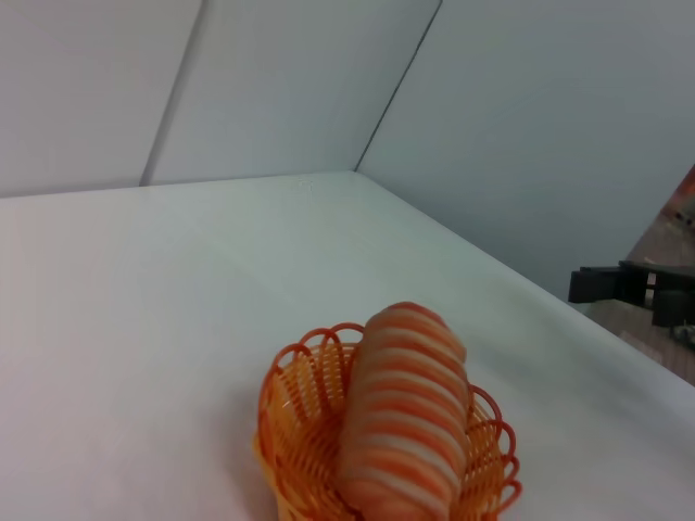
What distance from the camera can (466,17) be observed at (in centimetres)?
80.4

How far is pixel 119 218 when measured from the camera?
0.480m

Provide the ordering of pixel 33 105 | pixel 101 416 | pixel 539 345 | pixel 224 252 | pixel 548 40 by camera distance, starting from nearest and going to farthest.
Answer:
pixel 101 416 < pixel 33 105 < pixel 224 252 < pixel 539 345 < pixel 548 40

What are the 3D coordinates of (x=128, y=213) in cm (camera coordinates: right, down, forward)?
(-15.7, -3.7, 49.4)

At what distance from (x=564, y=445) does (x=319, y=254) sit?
0.252m

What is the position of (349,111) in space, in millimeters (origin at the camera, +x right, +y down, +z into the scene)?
(11, -180, 780)

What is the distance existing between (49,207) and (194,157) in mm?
164

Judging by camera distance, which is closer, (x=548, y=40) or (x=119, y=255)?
(x=119, y=255)

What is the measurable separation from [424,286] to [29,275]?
36.7cm

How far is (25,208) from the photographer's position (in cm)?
43.5

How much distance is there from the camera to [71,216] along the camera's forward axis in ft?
1.484

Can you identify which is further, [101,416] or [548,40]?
[548,40]

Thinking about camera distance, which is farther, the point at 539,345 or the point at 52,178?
the point at 539,345

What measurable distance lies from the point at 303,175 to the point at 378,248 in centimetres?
15.0

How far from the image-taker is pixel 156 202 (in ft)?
1.740

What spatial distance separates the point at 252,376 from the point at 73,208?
0.603 ft

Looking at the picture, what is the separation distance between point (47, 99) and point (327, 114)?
36.3 cm

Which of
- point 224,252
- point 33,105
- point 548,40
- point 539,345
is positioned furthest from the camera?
point 548,40

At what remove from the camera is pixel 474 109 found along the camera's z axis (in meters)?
0.822

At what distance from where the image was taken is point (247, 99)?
0.603 meters

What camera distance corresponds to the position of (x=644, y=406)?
63.4cm

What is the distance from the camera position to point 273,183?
69.2 cm

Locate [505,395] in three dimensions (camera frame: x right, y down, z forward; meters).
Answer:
(0.129, 0.104, 0.520)
